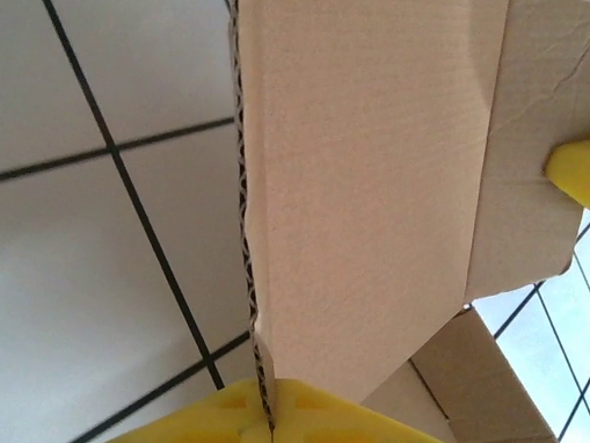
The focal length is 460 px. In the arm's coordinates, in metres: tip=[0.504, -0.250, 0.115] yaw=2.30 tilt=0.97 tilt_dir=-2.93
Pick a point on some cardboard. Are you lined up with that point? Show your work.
Cardboard: at (463, 394)
Going straight down, the gripper lands at: (108, 398)
Offset right in the picture ≈ 0.191 m
Offset up in the picture ≈ 0.002 m
Picture right, in the arm's axes = (cos(yaw), sin(yaw)) = (cos(2.30), sin(2.30)) = (-0.666, 0.746)
Picture up, in the arm's axes = (-sin(yaw), cos(yaw)) = (-0.746, -0.666)
Move = offset right × picture right + offset up × picture up = 0.191 × (-0.666, 0.746) + 0.002 × (-0.746, -0.666) = (-0.129, 0.141) m
Target = tip + move = (0.504, -0.250) + (-0.129, 0.141) = (0.375, -0.109) m
Length of the move = √((-0.129)² + 0.141²) = 0.191 m
Lined up (within 0.02 m)? 0.191 ≥ 0.02, so no
